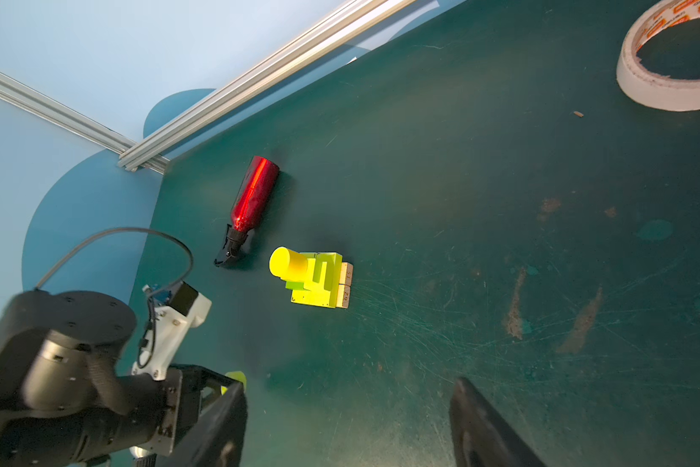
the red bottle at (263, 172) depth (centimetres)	46
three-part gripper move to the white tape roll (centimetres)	right: 26, then up: 8, then forward: 18
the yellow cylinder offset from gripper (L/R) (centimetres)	left: 5
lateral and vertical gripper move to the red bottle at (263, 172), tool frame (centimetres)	left: 12, then down: 4
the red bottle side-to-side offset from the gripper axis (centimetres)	left: 12
